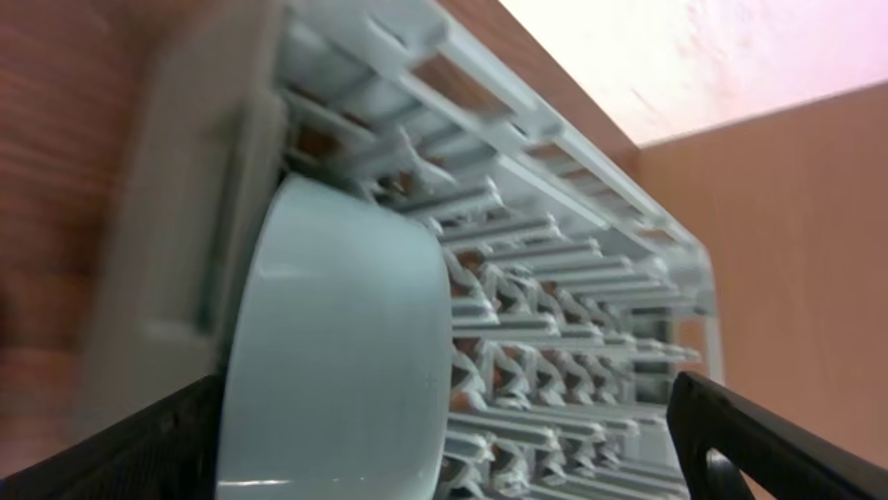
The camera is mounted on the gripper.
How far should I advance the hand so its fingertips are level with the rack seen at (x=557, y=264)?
Approximately 24.5 centimetres.
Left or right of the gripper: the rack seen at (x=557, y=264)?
It's right for the rack seen at (x=557, y=264).
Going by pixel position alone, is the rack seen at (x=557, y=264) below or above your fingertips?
The rack seen at (x=557, y=264) appears above the fingertips in the camera image.
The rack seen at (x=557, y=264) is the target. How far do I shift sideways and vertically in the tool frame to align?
The gripper should go 9.0 centimetres right and 8.7 centimetres down.
